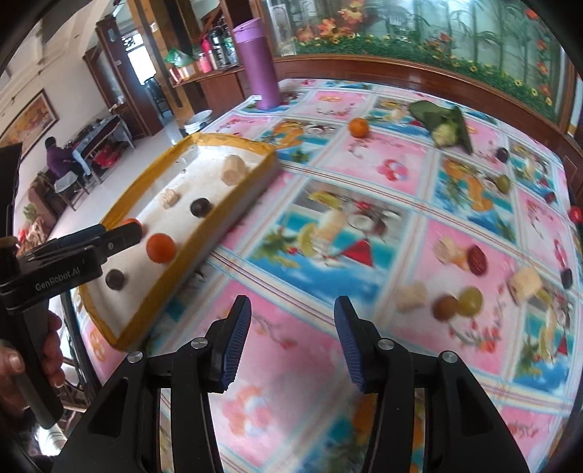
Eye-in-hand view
How far off is the surface at x=466, y=253 from whoever took this picture?
Answer: Maybe 169 millimeters.
Depth ordering question: the surface at x=332, y=313 in front of the surface at x=136, y=166 relative to the camera? Yes or no?
Answer: Yes.
Work out how far the surface at x=204, y=276 is from the surface at x=116, y=295.
Answer: 141 millimeters or so.
Checking: how far is the surface at x=204, y=276 from my camera right now?
Answer: Maybe 212 millimeters.
Camera-wise, the surface at x=116, y=295 or the surface at x=420, y=78, which is closer?
Answer: Going with the surface at x=116, y=295.
Let me know the depth of the surface at x=171, y=142.
Answer: Depth: 2457 millimeters.
